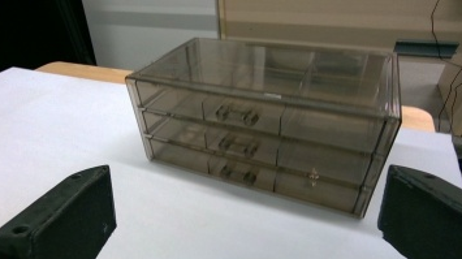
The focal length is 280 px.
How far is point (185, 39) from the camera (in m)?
1.491
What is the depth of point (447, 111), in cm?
139.5
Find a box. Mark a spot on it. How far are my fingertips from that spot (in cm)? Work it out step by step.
Where the fingertips would meet: at (242, 177), depth ≈ 11.2 cm
Box: at (270, 116), depth ≈ 22.6 cm
Ahead = object depth − fingertip depth = 22.6 − 11.2 = 11.4 cm
Right of the fingertips ≈ 3.1 cm
Down from the fingertips ≈ -4.1 cm
Distance = √(ahead² + right² + down²) = √(11.4² + 3.1² + (-4.1)²) = 12.5 cm
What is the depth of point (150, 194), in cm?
29.1
